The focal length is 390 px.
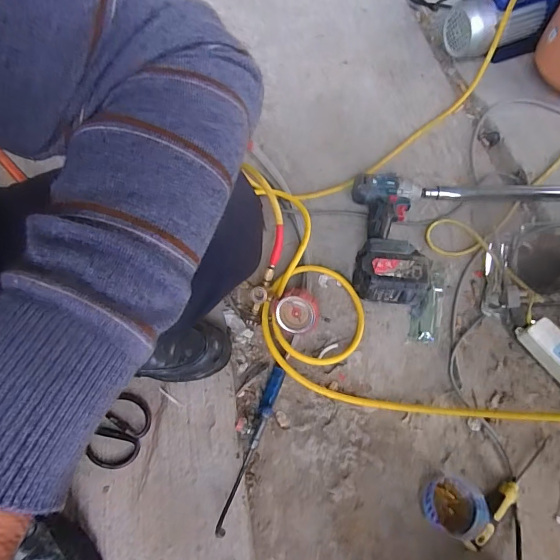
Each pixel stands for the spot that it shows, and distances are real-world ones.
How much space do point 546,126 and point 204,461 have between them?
94.4cm

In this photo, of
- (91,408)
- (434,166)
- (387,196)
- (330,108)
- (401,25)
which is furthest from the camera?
(401,25)

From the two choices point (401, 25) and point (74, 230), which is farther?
point (401, 25)

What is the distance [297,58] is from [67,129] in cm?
96.4

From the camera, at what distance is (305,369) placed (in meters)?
0.658

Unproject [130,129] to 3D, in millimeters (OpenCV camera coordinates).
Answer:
(-64, -64, 167)

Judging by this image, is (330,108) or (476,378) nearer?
(476,378)

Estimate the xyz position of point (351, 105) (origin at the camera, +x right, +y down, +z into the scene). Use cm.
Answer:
(16.9, -41.1, 92.5)

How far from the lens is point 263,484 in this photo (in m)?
0.596

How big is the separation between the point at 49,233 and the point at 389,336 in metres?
0.615

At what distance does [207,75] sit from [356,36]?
1.047 metres

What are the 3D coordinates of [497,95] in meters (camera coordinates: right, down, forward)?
(0.496, -0.419, 0.894)

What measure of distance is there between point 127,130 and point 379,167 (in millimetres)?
741

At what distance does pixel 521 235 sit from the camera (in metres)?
0.742

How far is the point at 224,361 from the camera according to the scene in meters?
0.619

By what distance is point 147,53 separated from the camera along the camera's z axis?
0.173 meters

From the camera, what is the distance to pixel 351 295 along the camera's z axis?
70.8 cm

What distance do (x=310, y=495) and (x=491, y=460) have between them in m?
0.280

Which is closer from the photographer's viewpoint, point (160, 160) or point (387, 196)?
point (160, 160)

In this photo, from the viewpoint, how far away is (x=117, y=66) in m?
0.171

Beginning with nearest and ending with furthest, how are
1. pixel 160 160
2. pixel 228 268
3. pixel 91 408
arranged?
pixel 91 408, pixel 160 160, pixel 228 268

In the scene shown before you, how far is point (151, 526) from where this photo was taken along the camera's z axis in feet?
1.826

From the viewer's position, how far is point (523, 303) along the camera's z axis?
0.671 m
